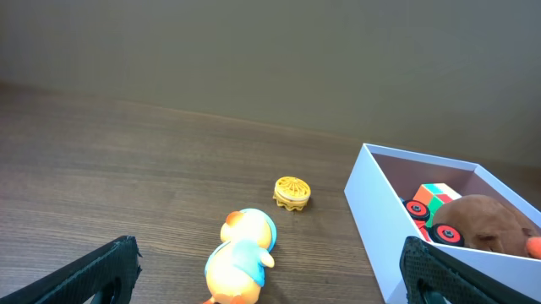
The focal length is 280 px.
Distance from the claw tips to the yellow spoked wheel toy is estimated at 11.5 inches.
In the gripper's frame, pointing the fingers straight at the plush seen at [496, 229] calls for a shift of 9.5 inches to the right and 5.0 inches down.
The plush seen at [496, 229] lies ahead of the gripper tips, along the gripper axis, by 6.0 inches.
